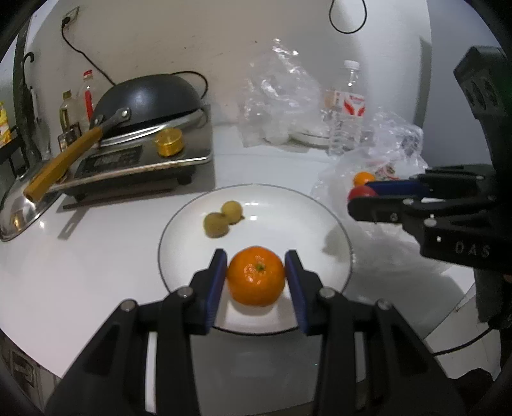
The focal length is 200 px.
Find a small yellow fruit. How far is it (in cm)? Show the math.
Pixel: (232, 208)
Opposite edges: (226, 202), (239, 221)
Size in pixels = √((239 − 226)² + (221 − 202)²) = 23 px
Real size ≈ 2.6 cm
Distance = focal length × real size / size in pixels = 200 × 2.6 / 23 = 22.6 cm
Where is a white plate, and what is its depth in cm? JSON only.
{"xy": [283, 220], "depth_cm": 22.6}
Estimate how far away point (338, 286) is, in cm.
13.5
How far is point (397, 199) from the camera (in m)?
0.098
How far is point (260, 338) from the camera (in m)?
0.127
